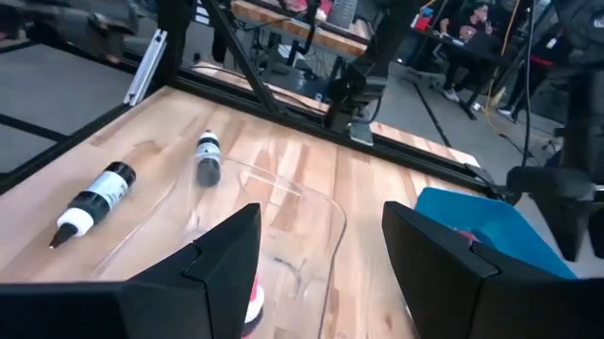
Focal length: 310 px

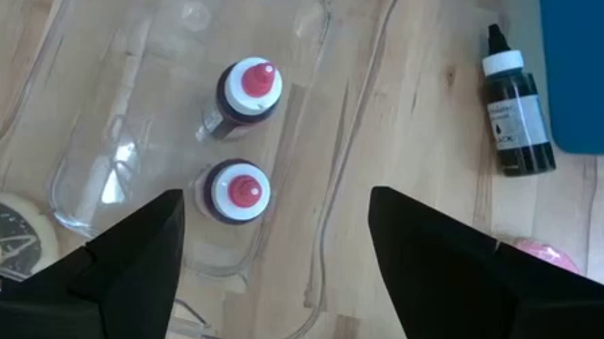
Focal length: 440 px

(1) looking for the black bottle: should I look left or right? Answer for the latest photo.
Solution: right
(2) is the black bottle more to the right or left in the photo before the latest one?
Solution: left
